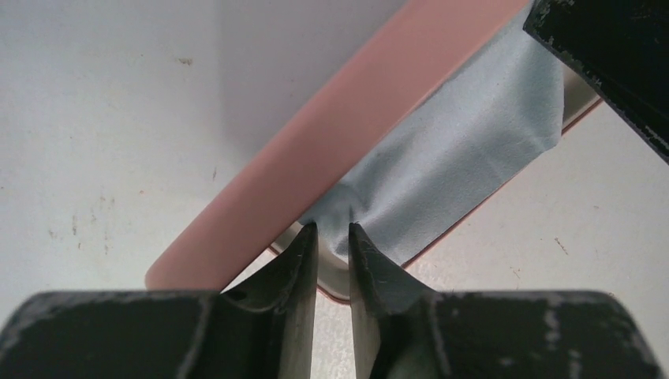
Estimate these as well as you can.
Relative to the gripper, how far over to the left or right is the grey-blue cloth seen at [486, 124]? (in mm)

right by 67

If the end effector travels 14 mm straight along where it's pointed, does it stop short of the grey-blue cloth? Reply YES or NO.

YES

